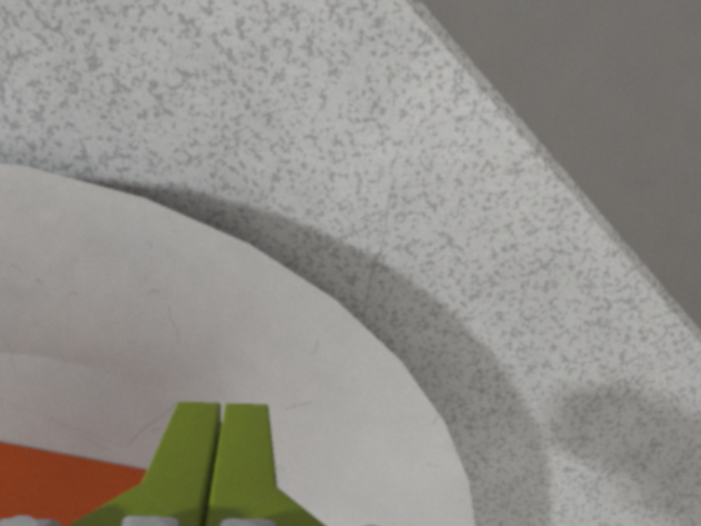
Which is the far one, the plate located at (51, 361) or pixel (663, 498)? Pixel (663, 498).
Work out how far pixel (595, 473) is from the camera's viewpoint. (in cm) 17.8 centimeters.
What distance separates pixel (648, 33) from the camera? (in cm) 75.8 centimeters.
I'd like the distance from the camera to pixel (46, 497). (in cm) 14.2 centimeters.
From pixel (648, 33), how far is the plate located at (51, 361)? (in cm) 79.3 centimeters.
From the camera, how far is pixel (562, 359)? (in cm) 15.7 centimeters.
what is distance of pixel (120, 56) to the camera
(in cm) 11.4 centimeters.
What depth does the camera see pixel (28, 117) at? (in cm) 11.7 centimeters.
